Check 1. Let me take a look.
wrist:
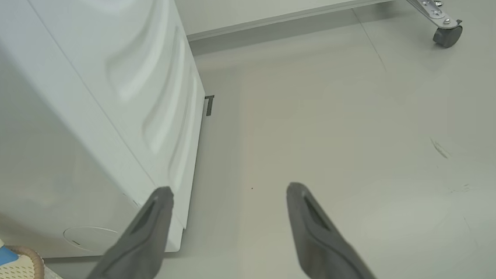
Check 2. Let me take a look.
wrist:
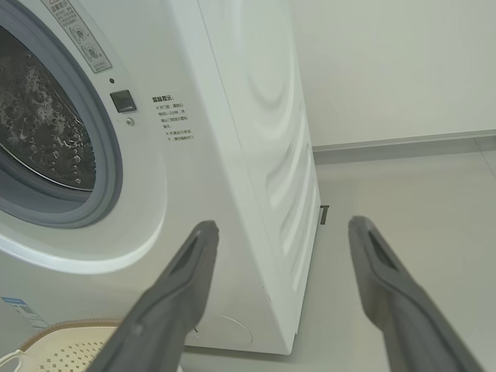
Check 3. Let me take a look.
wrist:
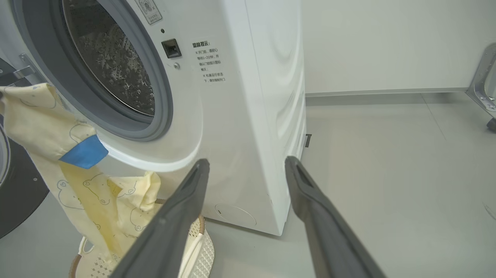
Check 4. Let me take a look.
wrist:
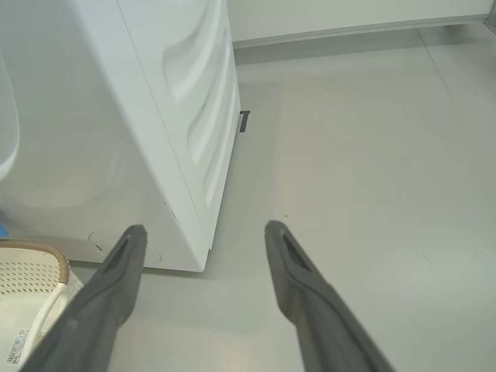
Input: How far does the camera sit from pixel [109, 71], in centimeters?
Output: Roughly 19.9 centimetres from the viewpoint.
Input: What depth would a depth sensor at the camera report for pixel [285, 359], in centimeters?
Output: Depth: 37.6 centimetres.
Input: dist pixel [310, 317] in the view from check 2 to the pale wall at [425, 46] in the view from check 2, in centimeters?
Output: Estimated: 63.7 centimetres.
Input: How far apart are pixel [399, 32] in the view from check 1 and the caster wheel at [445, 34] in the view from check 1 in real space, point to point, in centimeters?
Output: I get 11.9 centimetres.
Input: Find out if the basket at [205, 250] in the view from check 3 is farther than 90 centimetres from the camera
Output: No
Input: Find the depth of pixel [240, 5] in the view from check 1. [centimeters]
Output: 72.8 centimetres.
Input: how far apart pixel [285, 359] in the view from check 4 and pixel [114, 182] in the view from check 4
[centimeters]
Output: Roughly 29.9 centimetres.
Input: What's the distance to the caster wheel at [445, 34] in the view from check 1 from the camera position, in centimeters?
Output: About 67.2 centimetres.
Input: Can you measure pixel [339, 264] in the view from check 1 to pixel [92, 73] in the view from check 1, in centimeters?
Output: approx 29.2 centimetres
